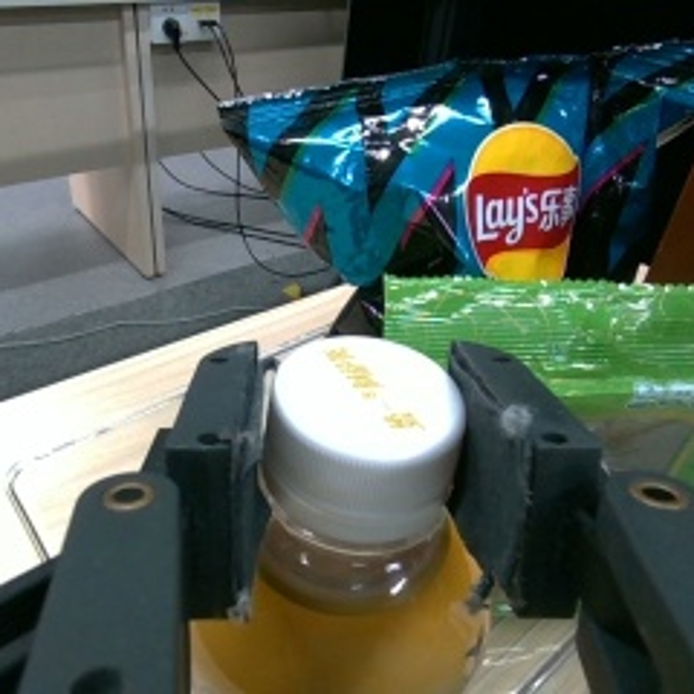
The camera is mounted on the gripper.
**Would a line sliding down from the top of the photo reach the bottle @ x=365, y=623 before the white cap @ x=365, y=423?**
no

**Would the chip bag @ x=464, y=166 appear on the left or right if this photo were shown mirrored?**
left

